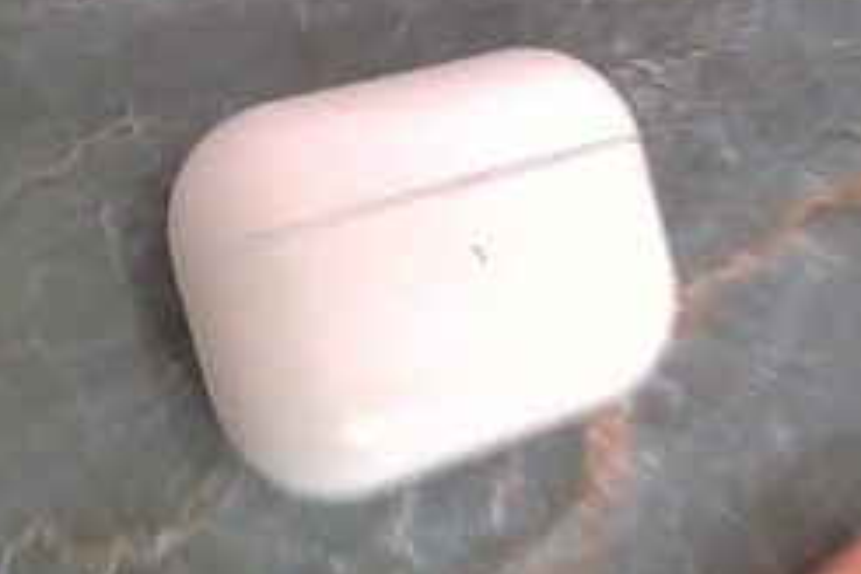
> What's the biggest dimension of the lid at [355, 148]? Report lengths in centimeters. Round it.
In the real world, the longest dimension of the lid at [355, 148] is about 5 cm.
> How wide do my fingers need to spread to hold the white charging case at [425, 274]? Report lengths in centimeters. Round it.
The white charging case at [425, 274] has a width of 6 cm.
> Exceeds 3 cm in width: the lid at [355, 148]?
no
